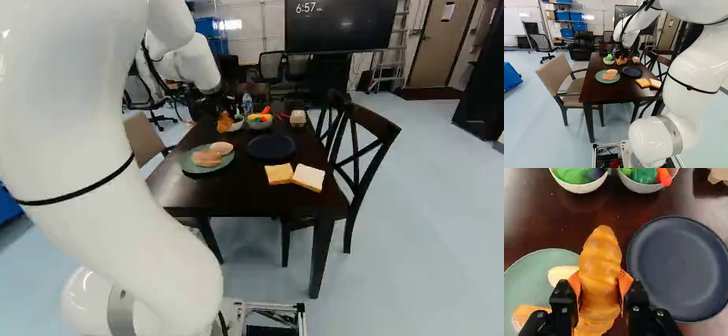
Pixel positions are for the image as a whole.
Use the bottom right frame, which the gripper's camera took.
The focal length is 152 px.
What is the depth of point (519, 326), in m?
0.283
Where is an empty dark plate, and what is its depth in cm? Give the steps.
Position in the image: (681, 267)
Endpoints: (649, 221), (718, 313)
Span in pixels = sqrt((718 - 649)^2 + (313 - 221)^2) = 115 px
Actual span ≈ 25.7 cm
Depth = focal length * actual span / span in pixels = 152 * 25.7 / 115 = 34.0 cm
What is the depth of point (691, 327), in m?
0.332
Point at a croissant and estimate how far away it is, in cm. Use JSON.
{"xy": [600, 259], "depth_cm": 15.9}
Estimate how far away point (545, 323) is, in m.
0.119
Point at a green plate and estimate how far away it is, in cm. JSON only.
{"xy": [505, 306], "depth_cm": 34.3}
